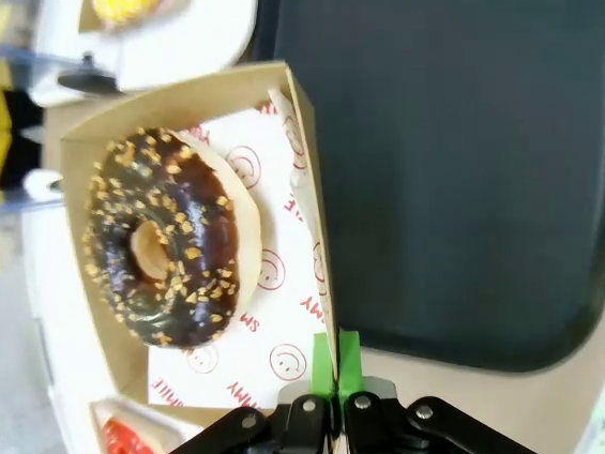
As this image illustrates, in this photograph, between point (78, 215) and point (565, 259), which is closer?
point (78, 215)

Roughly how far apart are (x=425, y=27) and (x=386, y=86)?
0.052 metres

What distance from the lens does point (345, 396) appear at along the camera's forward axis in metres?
0.103

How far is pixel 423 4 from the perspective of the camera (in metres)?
0.230

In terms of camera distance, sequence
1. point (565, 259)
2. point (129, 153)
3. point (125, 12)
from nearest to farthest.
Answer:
point (129, 153), point (565, 259), point (125, 12)

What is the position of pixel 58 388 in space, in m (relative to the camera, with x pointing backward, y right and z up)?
(-0.430, -0.340, -0.220)

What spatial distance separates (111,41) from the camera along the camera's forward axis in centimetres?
31.3

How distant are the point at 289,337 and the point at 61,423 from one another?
1.677 ft

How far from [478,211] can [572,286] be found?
8.7cm

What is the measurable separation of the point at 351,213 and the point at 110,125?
0.554 ft

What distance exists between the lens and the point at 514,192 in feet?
0.745

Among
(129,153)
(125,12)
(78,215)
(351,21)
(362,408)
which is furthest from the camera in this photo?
(125,12)

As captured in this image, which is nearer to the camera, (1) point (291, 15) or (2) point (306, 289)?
(2) point (306, 289)

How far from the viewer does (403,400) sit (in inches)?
10.67

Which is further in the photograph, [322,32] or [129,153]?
[322,32]

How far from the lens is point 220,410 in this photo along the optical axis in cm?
16.4

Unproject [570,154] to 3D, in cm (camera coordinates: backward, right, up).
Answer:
(-20.9, 17.5, 4.9)

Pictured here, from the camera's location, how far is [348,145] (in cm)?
26.3

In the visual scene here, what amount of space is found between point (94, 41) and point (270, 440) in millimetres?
388

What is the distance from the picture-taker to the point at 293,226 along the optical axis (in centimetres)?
14.8

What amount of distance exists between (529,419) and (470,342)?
0.086m

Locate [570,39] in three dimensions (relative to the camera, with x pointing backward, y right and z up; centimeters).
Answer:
(-19.6, 18.0, 13.0)

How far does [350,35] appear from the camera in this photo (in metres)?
0.251
